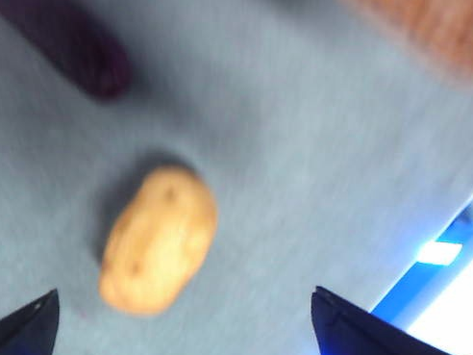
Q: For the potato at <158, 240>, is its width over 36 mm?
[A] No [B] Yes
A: B
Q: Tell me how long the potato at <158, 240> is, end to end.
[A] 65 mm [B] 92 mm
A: B
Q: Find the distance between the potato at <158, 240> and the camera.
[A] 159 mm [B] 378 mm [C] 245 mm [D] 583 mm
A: C
